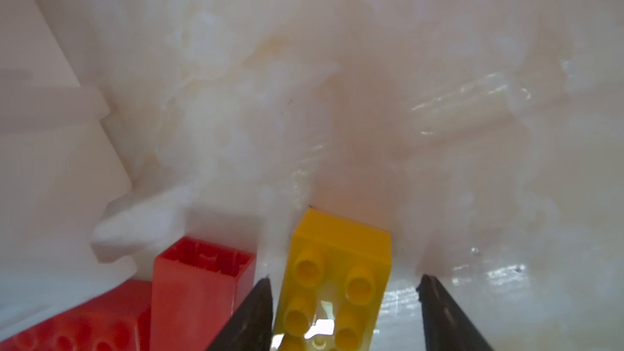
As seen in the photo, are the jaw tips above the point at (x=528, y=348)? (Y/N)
Y.

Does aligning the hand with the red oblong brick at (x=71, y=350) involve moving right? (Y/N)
N.

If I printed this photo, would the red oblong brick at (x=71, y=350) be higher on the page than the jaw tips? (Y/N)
N.

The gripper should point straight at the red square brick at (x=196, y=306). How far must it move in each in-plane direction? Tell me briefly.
Roughly 5.1 centimetres left and 0.5 centimetres down.

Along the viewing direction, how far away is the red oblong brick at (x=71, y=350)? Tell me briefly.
Maybe 10.1 centimetres.

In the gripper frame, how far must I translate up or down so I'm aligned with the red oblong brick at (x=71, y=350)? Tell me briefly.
2.1 centimetres down.

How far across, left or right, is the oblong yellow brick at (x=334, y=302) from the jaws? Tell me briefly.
Best guess: 0.3 centimetres left.

